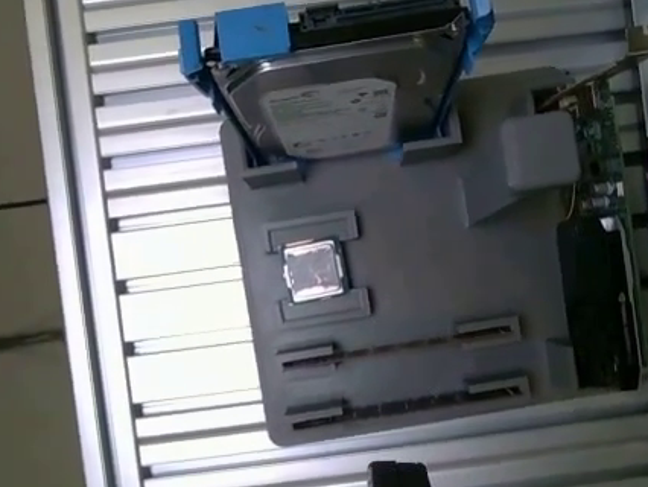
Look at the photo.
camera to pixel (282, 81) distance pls roughly 0.25 m
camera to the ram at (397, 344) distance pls roughly 0.37 m
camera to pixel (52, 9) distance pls roughly 0.40 m
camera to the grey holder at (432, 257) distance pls roughly 0.37 m
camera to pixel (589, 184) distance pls roughly 0.31 m
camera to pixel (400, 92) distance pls roughly 0.28 m
